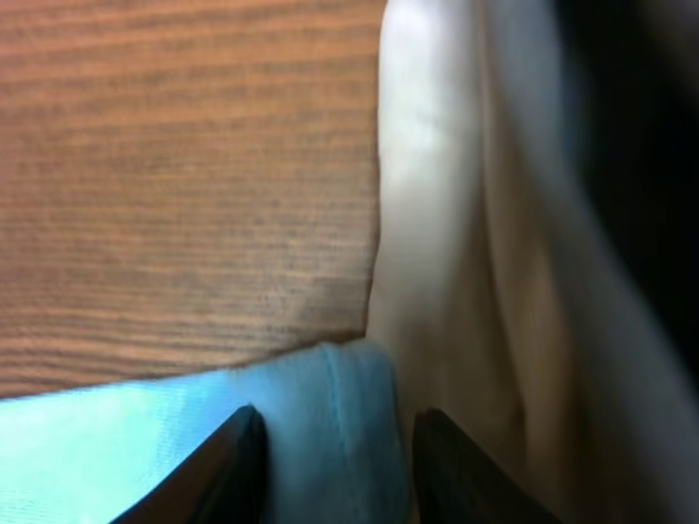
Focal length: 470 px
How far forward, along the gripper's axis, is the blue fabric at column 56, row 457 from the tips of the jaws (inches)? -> 0.4 in
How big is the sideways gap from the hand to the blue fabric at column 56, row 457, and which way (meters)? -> Left: 0.068 m
